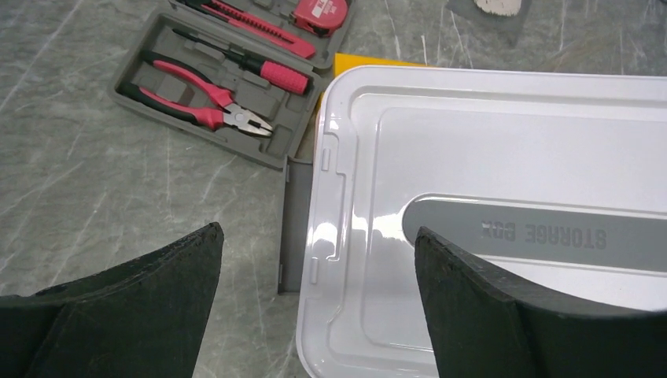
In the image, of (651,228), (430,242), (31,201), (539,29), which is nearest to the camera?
(430,242)

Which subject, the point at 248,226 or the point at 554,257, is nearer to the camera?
the point at 554,257

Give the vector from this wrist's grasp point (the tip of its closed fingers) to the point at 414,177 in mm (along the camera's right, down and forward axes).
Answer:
(58, -26, 67)

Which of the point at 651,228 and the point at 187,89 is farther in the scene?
the point at 187,89

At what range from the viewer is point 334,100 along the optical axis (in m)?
0.23

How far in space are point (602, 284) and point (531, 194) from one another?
0.06 m

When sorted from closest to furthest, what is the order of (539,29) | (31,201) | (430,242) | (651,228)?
(430,242)
(651,228)
(31,201)
(539,29)

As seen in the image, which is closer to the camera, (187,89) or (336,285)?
(336,285)

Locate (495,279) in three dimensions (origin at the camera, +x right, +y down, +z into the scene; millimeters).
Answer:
(42, 23, 87)

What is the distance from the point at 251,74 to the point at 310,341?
0.30 metres

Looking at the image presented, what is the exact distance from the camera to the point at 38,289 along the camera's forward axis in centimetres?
31.4

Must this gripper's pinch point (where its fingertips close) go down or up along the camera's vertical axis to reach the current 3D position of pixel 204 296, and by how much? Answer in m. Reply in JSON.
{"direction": "down", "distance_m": 0.022}

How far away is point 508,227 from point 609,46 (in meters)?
0.54

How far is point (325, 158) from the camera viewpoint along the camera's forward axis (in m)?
0.22

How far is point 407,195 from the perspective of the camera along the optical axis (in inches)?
8.45

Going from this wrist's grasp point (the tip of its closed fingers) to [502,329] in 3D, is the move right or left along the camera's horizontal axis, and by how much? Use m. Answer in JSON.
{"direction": "right", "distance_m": 0.042}

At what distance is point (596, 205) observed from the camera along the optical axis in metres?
0.20

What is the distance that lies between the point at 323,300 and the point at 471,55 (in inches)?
16.69

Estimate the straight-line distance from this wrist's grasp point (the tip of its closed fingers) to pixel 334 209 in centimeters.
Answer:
7.0

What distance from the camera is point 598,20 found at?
1.800 feet

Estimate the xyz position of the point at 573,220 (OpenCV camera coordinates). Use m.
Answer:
(0.145, 0.017, 0.203)

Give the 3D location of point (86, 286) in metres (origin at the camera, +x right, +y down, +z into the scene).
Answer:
(-0.059, 0.023, 0.080)

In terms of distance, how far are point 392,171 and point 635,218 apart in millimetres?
148

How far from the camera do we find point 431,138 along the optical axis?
0.718ft

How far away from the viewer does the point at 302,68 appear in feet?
1.29

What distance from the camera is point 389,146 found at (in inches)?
8.70

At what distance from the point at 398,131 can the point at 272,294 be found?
22.6cm
